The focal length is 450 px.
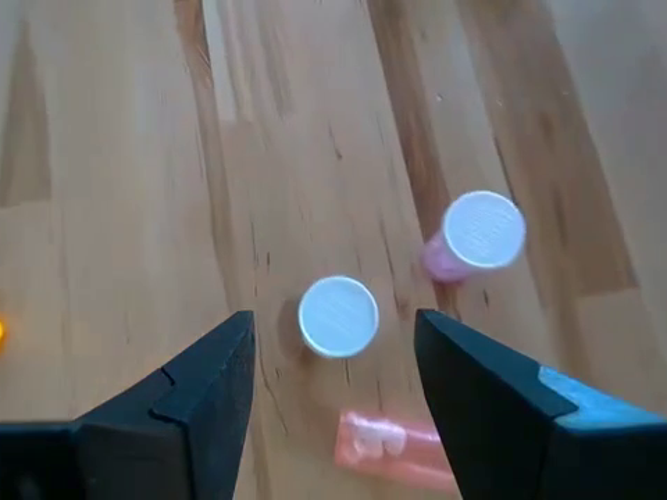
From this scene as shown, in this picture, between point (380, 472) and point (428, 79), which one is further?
point (428, 79)

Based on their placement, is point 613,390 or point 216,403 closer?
point 216,403

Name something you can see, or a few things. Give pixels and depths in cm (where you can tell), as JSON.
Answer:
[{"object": "pink bottle", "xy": [478, 238], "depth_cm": 15.0}, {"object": "upright white-capped bottle", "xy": [338, 318]}]

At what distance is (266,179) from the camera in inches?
8.65

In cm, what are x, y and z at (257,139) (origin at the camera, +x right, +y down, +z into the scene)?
(-3.8, -5.6, 22.4)

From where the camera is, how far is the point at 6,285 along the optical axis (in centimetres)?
21.3

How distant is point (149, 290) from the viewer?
0.211 m

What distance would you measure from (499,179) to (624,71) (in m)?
0.082

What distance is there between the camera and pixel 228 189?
0.720 ft

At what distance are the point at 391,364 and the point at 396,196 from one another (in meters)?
0.078

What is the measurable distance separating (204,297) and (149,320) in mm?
29

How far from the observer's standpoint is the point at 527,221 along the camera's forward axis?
0.213 metres

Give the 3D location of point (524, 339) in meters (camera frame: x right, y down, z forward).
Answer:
(0.083, 0.039, 0.203)

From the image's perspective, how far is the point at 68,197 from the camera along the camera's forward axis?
8.71 inches

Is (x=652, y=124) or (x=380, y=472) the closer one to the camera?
(x=380, y=472)

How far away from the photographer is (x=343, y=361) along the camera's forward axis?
0.203 m

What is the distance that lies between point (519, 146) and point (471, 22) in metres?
0.070

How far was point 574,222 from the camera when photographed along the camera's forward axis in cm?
21.2
